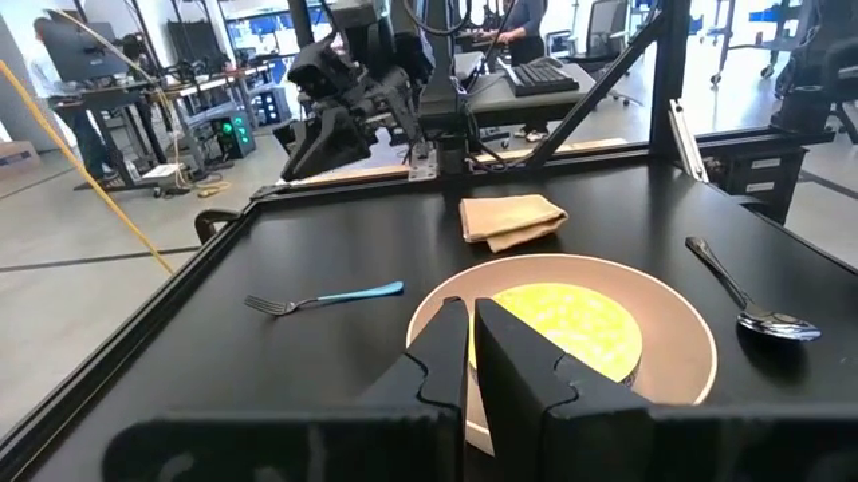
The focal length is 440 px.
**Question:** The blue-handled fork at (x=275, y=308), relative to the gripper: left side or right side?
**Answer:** left

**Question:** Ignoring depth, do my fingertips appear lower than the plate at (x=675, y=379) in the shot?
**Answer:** no

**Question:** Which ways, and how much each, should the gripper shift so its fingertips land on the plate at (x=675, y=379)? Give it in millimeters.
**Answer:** 150 millimeters to the right / 125 millimeters down / 141 millimeters forward

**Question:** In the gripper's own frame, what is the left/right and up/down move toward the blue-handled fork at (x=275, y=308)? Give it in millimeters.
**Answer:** 189 millimeters to the left / 180 millimeters down

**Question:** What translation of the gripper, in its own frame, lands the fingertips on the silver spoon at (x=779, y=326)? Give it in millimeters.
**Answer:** 260 millimeters to the right / 118 millimeters down / 197 millimeters forward

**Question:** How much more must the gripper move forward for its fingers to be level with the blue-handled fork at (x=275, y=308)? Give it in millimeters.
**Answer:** ~339 millimeters

